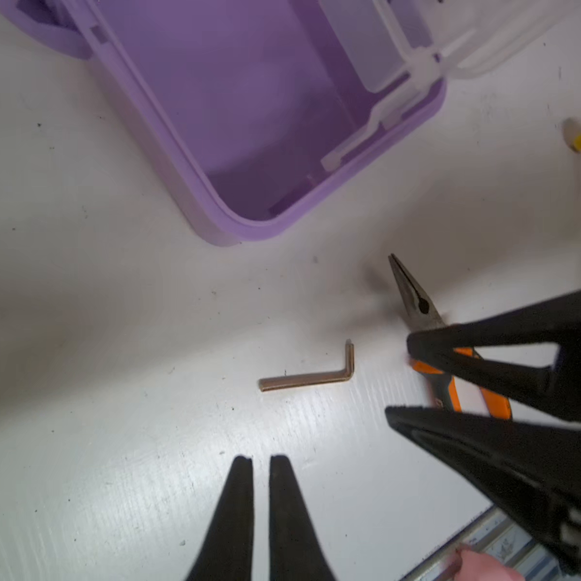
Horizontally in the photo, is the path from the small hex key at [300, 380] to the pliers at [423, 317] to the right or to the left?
Right.
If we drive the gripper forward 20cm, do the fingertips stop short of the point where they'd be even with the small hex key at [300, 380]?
Nope.
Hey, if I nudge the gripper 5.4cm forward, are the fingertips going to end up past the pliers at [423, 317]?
Nope.
